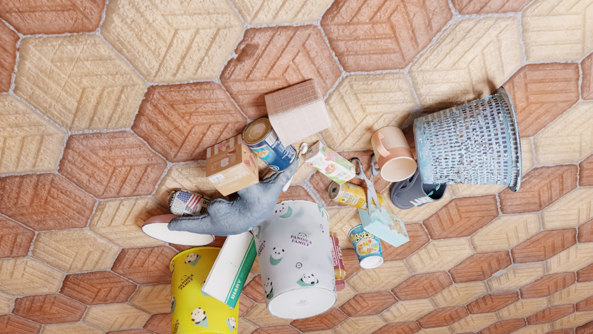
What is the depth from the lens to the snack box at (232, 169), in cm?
96.4
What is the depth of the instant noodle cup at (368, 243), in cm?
128.9
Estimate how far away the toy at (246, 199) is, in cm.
103.4
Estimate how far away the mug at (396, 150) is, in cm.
97.8
